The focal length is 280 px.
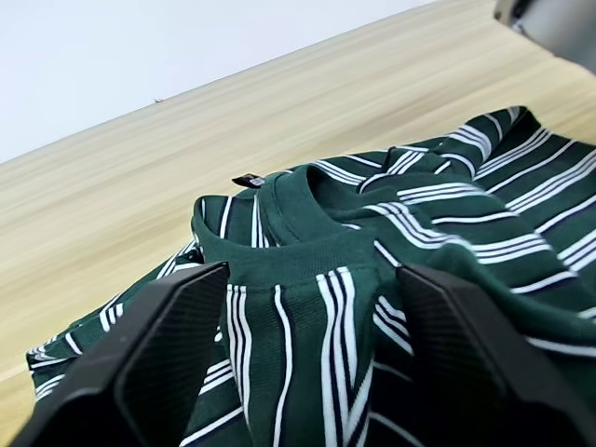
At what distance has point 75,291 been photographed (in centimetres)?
19.8

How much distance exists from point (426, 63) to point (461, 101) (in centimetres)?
15.5

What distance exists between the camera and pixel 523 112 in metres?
0.20

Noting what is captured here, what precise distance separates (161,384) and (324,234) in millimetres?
93

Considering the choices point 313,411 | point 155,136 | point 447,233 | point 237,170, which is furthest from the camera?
point 155,136

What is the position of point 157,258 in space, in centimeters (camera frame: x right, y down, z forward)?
(-10.5, 1.3, 20.5)

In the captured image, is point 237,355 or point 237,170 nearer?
point 237,355

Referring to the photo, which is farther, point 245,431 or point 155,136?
point 155,136

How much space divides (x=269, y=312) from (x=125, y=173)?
0.34m

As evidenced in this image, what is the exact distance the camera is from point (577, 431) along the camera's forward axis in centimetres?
4.0

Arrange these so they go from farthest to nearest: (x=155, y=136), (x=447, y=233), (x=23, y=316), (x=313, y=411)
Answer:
(x=155, y=136) → (x=23, y=316) → (x=447, y=233) → (x=313, y=411)

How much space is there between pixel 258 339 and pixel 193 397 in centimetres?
3.4

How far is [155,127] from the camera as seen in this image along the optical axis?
48.6cm

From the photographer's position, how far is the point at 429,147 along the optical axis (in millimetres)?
202

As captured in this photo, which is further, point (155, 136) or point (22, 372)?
point (155, 136)

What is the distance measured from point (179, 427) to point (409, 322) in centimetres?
6.8

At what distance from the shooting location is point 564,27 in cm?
12.7

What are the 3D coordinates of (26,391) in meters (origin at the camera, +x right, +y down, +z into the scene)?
(-0.143, 0.078, 0.143)

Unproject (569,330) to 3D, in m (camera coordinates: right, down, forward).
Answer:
(0.087, 0.029, 0.091)

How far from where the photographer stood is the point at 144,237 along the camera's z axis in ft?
0.76

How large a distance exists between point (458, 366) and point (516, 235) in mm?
100

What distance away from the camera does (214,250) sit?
14.5 cm

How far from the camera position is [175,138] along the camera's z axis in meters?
0.42
